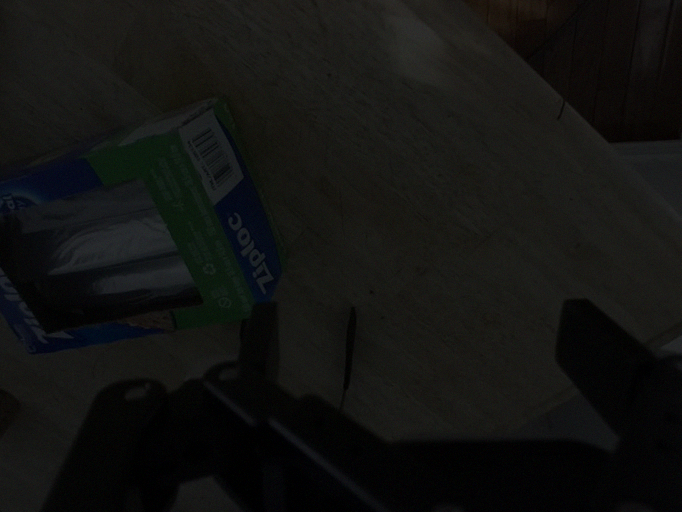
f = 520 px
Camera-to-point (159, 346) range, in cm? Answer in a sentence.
I'd estimate 47 centimeters.

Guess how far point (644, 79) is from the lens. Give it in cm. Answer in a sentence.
Its depth is about 115 centimeters.

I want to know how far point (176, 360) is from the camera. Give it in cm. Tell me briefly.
Around 47 centimeters.

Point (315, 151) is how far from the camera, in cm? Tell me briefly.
35 centimeters, roughly.

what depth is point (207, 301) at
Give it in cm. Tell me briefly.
Estimated at 33 centimeters.

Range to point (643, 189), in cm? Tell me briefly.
Looks like 33 centimeters.

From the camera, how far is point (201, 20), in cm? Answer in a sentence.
Point (201, 20) sits about 32 centimeters away.

